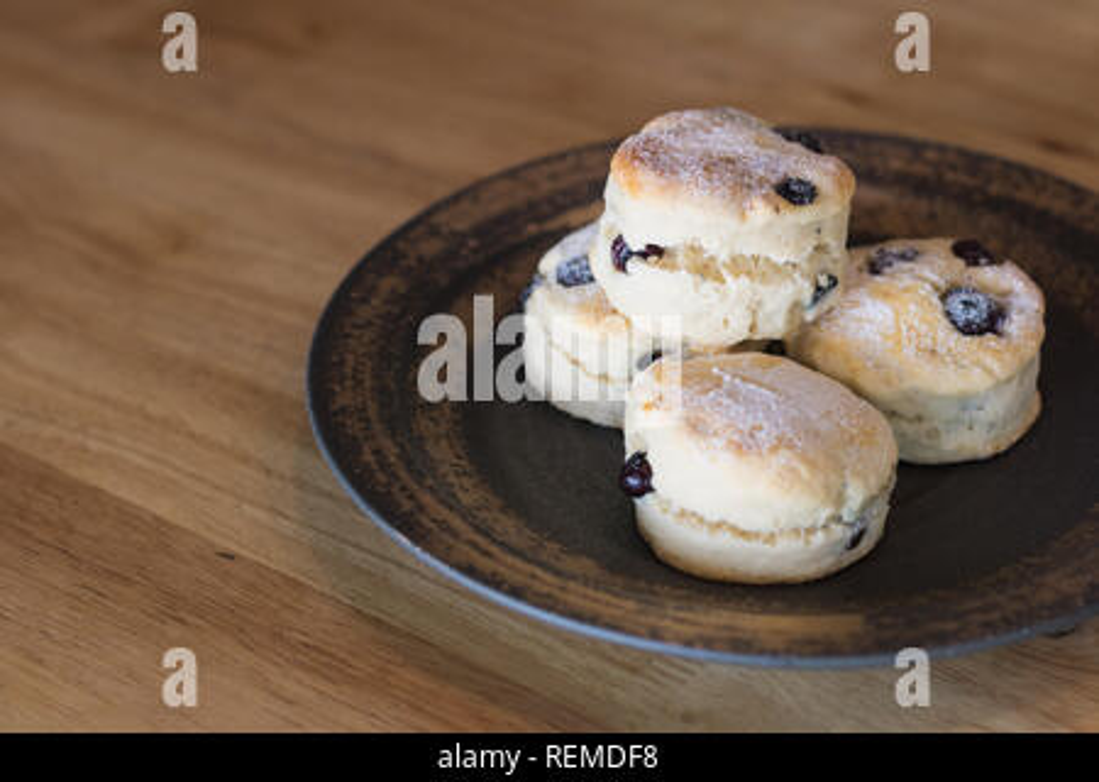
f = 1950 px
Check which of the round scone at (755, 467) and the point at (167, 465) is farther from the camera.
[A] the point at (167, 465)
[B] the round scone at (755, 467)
A
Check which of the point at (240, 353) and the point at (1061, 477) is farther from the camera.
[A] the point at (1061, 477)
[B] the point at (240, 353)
B
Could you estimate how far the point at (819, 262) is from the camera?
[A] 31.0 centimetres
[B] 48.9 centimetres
B
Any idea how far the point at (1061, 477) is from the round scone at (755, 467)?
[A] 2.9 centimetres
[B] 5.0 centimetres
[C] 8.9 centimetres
C
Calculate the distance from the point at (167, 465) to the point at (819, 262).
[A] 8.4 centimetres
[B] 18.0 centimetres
B
